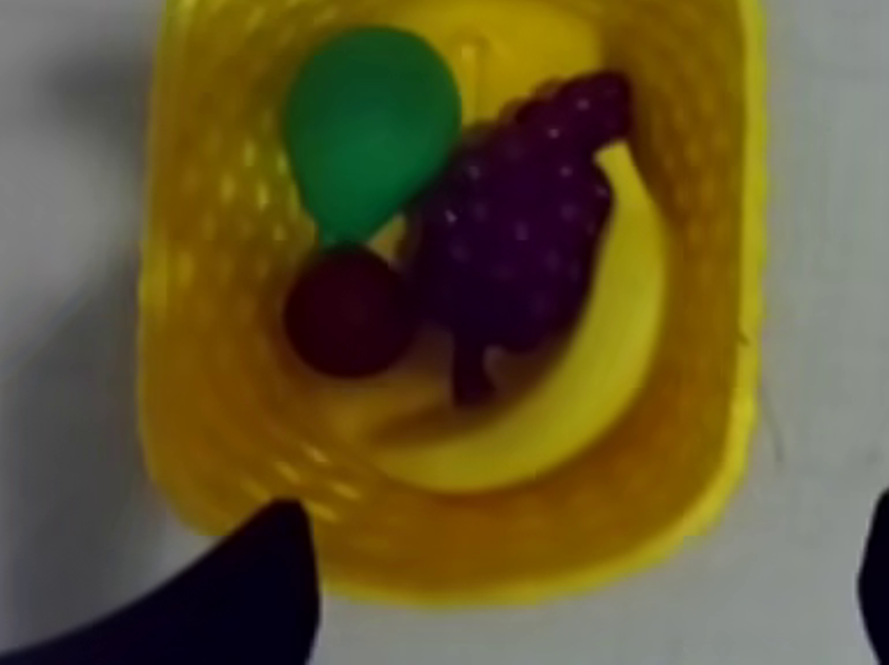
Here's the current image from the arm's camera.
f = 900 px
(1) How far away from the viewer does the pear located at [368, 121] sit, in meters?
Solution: 0.304 m
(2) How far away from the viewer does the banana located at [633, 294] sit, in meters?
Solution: 0.322 m
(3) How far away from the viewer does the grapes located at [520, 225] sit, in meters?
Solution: 0.317 m
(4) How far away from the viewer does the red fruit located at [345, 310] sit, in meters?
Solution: 0.321 m
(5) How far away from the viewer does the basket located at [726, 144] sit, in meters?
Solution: 0.272 m
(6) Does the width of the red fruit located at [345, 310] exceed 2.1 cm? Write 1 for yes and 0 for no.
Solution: 1
